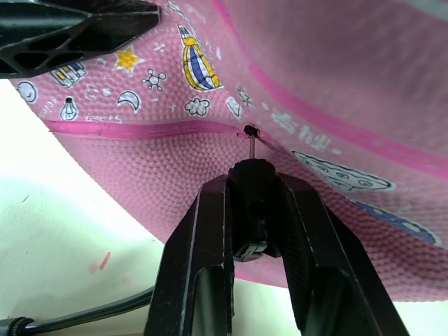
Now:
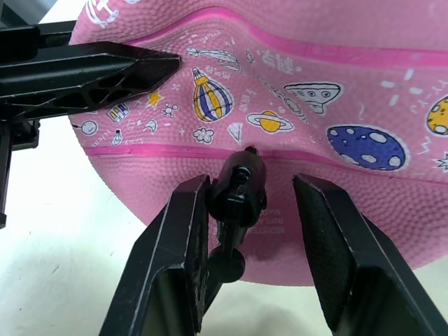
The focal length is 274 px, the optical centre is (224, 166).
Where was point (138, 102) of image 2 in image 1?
[101, 61]
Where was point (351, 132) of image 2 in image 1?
moved
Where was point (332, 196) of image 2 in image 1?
on the gripper
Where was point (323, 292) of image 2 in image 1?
on the gripper
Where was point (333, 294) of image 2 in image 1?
on the gripper
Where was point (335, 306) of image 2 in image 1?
on the gripper
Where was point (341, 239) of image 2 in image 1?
on the gripper
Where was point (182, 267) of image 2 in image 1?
on the gripper
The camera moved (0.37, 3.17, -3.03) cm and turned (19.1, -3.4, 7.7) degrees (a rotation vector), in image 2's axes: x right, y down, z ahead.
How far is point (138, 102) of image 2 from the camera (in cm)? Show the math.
Match in image 1: (101, 61)
Lens distortion: small
Without the rotation = (101, 61) rotated by (-19.1, 3.4, -7.7) degrees = (120, 173)
Shift in y = 173 − 102 = 71 px
Pixels from centre = 173 − 166 = 7 px
Depth = (focal length × move down − pixels from centre × move ahead) ÷ shift = (274 × 3.17 − 7 × (-3.03)) ÷ 71 = (868.58 − (-21.21)) ÷ 71 = 889.79 ÷ 71 = 12.5 cm
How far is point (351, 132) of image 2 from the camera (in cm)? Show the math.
Match in image 1: it moved, so can't triangulate
Depth by eye ≈ 9.0 cm
